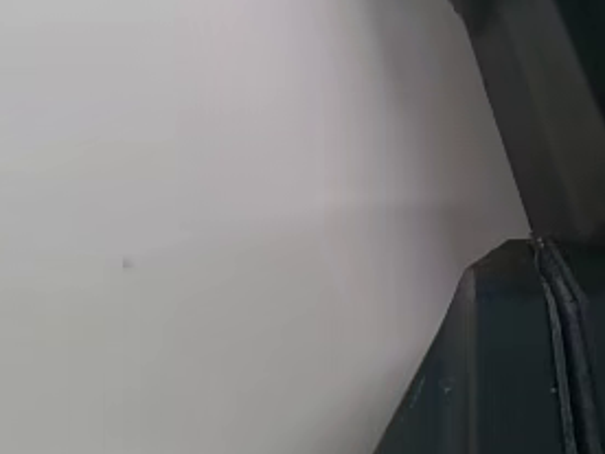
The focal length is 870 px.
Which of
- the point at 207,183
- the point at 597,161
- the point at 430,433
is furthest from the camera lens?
the point at 207,183

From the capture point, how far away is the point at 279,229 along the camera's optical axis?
0.108 m

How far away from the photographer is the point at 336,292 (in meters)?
0.104

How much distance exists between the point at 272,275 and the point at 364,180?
1.8cm

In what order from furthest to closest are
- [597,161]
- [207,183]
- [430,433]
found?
[207,183], [597,161], [430,433]

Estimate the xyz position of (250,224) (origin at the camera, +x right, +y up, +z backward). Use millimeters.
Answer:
(-6, 0, -108)

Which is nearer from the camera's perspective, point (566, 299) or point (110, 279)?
point (566, 299)

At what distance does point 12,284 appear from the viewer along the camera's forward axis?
0.342 ft

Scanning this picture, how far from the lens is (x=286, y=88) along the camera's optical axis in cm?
12.0

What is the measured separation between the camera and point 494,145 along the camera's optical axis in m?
0.118

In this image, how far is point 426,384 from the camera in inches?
2.77

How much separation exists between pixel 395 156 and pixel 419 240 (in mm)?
13

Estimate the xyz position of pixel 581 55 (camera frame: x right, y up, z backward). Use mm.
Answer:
(30, 19, -90)

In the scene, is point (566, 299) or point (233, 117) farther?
point (233, 117)

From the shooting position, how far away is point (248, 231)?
10.8 cm

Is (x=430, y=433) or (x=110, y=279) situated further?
(x=110, y=279)

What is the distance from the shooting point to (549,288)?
0.075 meters

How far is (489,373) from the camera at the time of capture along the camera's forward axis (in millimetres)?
65

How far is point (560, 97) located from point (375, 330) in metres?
0.034

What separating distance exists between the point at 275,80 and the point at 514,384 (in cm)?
6.8

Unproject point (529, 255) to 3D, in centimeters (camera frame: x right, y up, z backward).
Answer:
(2.2, -0.3, -8.3)

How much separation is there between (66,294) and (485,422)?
0.057m

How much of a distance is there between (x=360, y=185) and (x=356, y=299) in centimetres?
1.7
